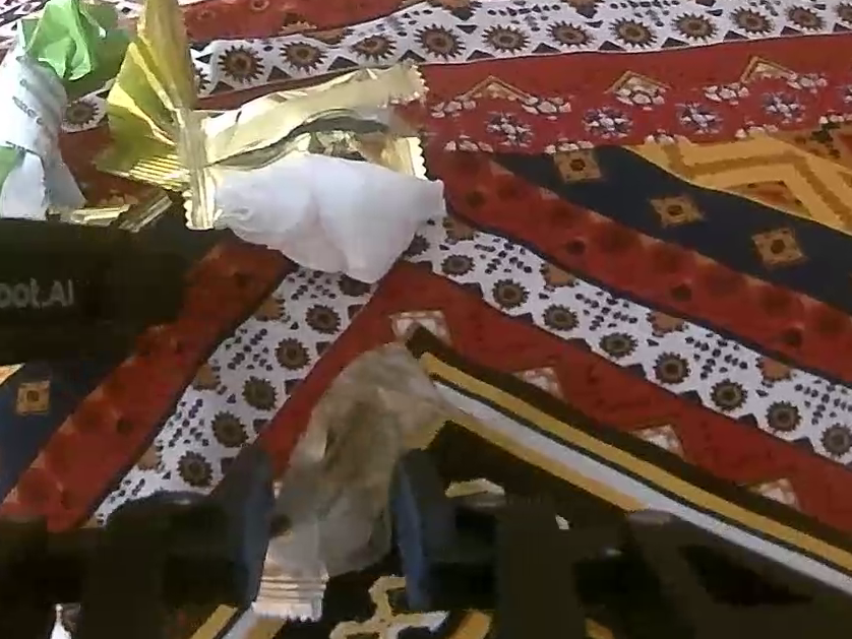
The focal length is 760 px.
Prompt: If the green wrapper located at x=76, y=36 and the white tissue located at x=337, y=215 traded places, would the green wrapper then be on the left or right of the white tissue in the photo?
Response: right

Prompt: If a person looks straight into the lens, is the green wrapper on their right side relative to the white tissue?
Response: yes

